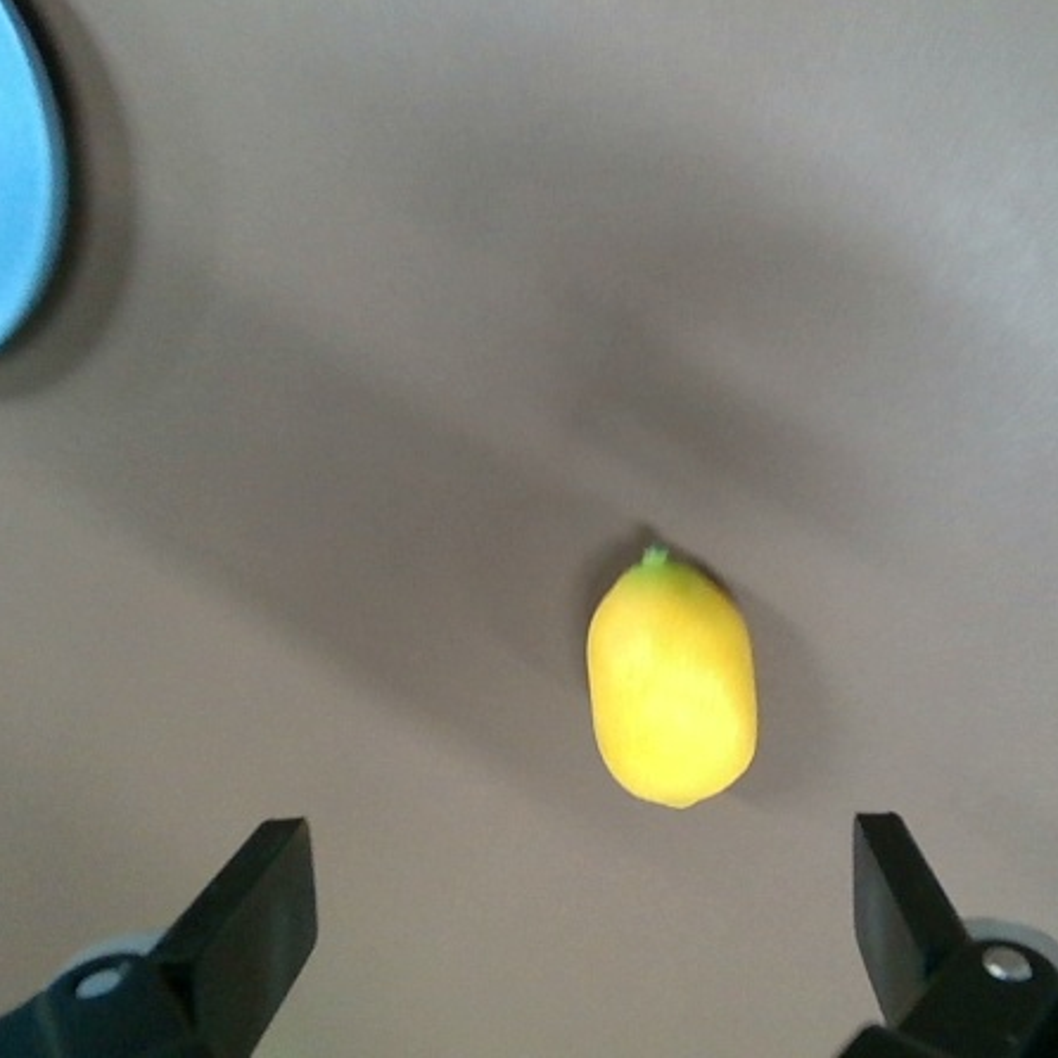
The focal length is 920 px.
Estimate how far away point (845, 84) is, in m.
0.289
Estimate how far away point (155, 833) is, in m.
0.447
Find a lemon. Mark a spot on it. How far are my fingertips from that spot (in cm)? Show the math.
Where the fingertips would meet: at (586, 826), depth ≈ 16.4 cm
Lemon: at (670, 644), depth ≈ 30.5 cm
Ahead = object depth − fingertip depth = 30.5 − 16.4 = 14.1 cm
Right of the fingertips ≈ 1.9 cm
Down from the fingertips ≈ -1.0 cm
Distance = √(ahead² + right² + down²) = √(14.1² + 1.9² + (-1.0)²) = 14.3 cm
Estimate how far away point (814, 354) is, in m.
0.313
